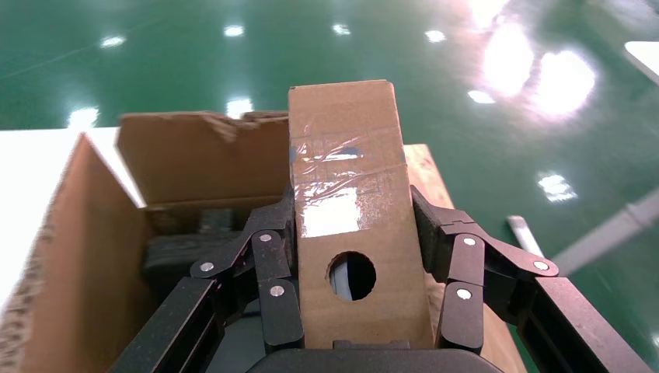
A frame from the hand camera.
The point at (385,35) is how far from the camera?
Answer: Close to 2.28 m.
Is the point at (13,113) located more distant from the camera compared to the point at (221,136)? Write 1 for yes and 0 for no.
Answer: 1
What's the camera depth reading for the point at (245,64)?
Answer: Depth: 1.85 m.
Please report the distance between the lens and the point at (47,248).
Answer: It's 0.26 m away.
